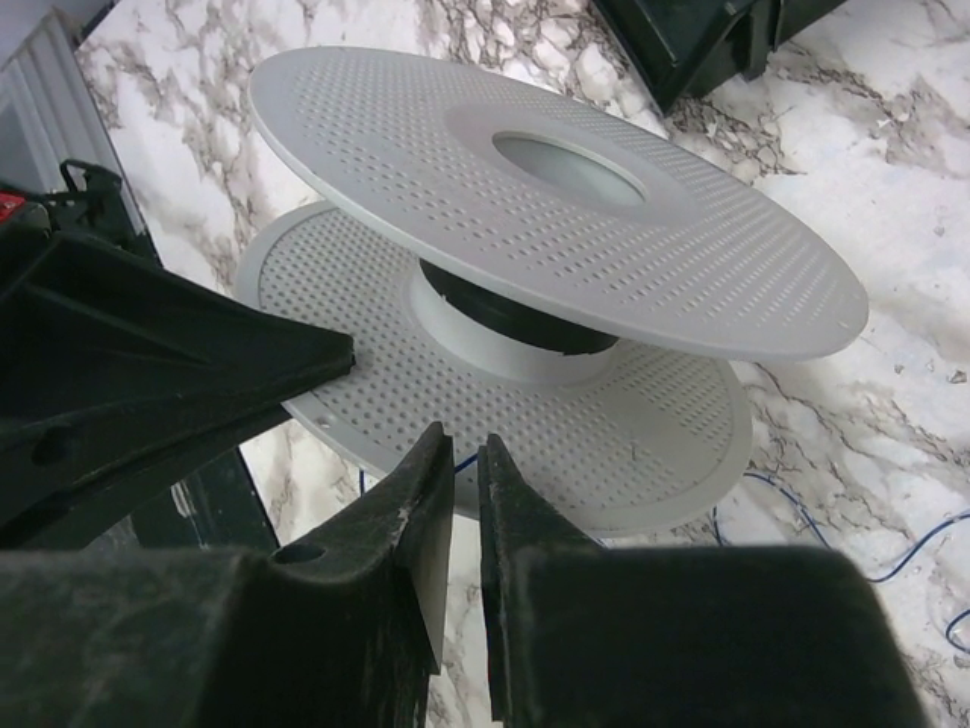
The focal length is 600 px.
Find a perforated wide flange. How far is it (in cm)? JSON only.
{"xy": [594, 223], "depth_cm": 15.3}
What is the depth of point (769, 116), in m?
0.335
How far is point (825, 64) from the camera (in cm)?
32.7
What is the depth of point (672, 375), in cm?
21.4
